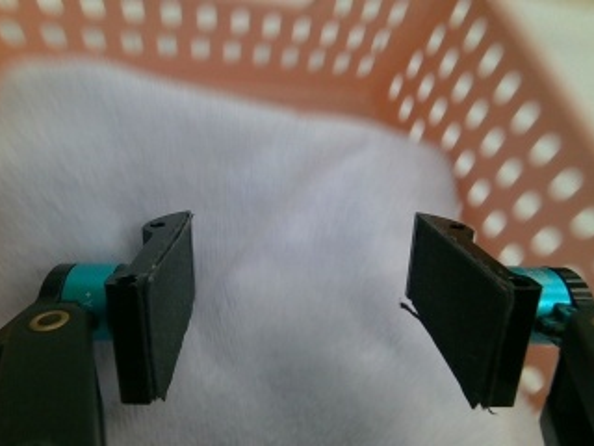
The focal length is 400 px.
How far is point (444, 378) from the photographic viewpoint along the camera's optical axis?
167mm

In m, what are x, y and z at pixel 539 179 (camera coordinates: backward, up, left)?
(-0.167, 0.017, -0.095)

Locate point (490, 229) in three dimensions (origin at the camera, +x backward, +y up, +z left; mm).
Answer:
(-186, -3, -86)

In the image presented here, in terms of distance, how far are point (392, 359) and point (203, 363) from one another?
0.246ft

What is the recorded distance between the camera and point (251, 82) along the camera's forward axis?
212 millimetres

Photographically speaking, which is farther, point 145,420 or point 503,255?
point 503,255

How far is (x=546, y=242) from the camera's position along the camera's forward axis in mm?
165

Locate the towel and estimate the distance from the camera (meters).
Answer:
(288, 279), 0.164 meters

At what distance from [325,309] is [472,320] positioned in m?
0.087

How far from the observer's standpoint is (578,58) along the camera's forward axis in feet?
1.278

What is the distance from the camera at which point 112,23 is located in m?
0.165

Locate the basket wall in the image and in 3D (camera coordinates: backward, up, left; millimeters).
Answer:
(520,119), at (-172, 42, -91)

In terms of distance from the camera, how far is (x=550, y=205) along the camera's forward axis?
0.163m

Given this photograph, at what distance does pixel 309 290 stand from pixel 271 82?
11.6 centimetres

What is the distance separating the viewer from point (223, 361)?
0.466 ft

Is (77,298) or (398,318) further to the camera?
(398,318)

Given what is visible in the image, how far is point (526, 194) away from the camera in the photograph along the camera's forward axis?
172 millimetres

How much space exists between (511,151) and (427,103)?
2.13 inches

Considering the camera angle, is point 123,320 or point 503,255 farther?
point 503,255
